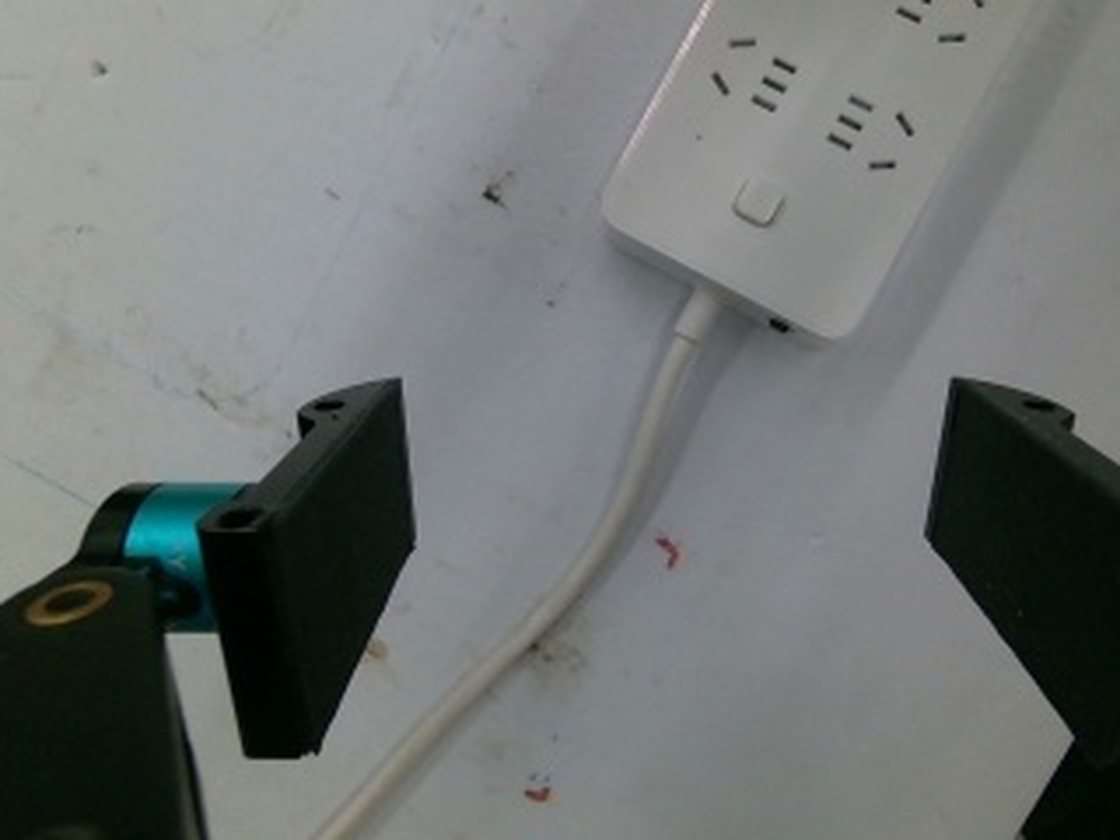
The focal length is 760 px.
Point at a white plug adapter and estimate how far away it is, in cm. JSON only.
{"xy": [820, 96], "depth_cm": 22.2}
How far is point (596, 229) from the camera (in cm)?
25.7
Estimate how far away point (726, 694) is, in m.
0.254
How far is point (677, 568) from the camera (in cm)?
25.5
